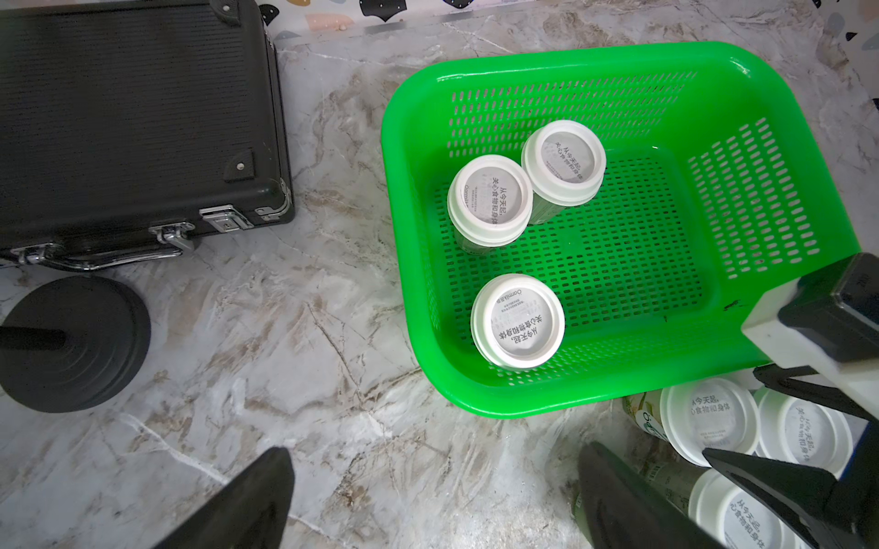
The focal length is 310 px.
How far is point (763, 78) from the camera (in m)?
0.275
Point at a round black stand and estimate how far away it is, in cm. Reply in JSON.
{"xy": [74, 332], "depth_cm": 26.2}
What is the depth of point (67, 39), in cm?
27.0
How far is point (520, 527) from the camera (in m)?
0.275
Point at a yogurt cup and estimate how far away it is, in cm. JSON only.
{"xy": [517, 317], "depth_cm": 23.7}
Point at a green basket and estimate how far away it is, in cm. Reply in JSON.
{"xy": [715, 214], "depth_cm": 32.4}
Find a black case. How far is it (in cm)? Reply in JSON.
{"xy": [144, 138], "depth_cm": 25.9}
